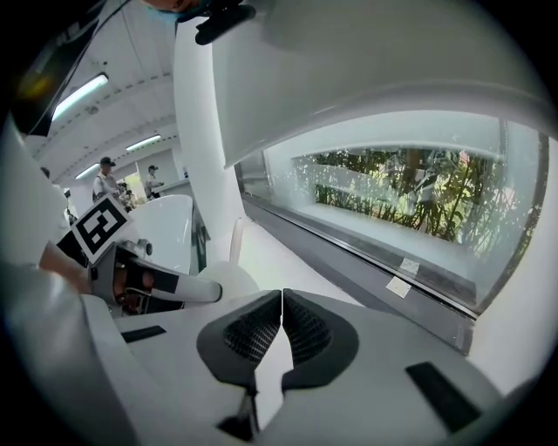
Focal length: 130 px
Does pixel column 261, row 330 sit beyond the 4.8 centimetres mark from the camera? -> Yes
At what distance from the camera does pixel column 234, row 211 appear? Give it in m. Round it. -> Roughly 0.64 metres from the viewpoint.
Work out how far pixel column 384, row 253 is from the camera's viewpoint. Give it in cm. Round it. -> Looks like 27 centimetres.
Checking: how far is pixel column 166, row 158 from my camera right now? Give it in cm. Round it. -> 410 centimetres.
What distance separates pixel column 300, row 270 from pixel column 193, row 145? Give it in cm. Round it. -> They're about 66 centimetres apart.
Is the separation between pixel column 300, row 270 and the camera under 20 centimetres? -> No
